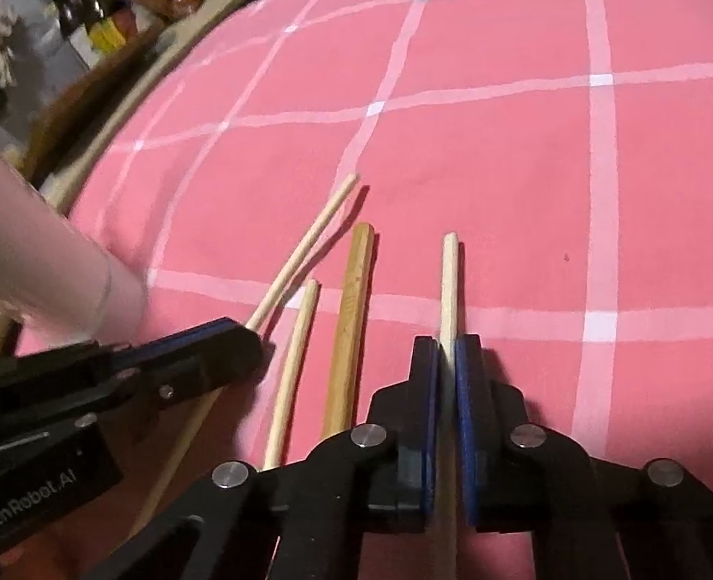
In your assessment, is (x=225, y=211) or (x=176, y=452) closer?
(x=176, y=452)

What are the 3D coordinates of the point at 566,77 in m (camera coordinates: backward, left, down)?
(-0.154, -0.085, -0.088)

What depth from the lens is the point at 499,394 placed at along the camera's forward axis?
0.318 feet

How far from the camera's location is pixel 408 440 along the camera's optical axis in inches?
3.27

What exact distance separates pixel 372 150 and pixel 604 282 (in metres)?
0.115

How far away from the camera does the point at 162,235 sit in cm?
23.4

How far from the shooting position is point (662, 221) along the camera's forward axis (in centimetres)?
11.2

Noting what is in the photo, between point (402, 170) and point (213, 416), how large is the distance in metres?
0.121

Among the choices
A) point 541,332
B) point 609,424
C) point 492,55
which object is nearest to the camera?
point 609,424

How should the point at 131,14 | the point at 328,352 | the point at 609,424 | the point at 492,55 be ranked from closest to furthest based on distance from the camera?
the point at 609,424 → the point at 328,352 → the point at 492,55 → the point at 131,14

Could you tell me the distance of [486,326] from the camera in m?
0.127

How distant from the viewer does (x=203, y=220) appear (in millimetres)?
220

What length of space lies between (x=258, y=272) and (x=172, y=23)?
2.396 feet

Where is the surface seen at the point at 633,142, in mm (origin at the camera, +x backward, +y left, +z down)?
(-127, -96, -50)

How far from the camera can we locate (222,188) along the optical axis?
225mm

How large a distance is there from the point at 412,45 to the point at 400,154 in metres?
0.084

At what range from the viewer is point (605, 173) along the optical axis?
128 mm

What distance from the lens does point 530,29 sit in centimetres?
17.9

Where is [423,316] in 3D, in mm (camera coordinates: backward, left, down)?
(-138, -21, 8)

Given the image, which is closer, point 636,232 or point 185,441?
point 636,232

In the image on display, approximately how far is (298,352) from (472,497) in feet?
0.293

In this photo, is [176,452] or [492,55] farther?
[492,55]

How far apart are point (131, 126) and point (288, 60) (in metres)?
0.172
